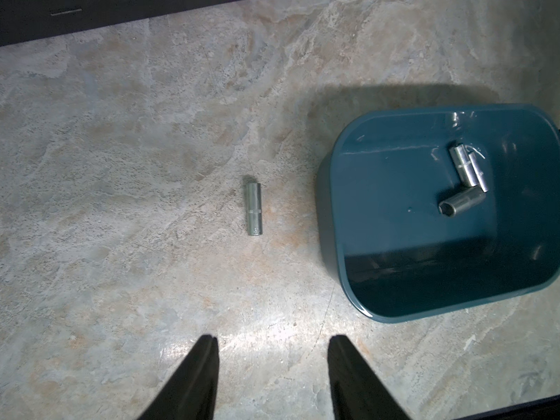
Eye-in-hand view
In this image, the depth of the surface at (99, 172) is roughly 0.209 metres.
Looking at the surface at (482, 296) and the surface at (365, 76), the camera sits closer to the surface at (482, 296).
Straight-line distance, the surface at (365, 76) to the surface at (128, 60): 0.240 metres.
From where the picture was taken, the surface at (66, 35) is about 0.206 metres away.
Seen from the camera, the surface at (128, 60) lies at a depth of 0.217 metres.
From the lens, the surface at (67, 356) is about 0.200 metres away.
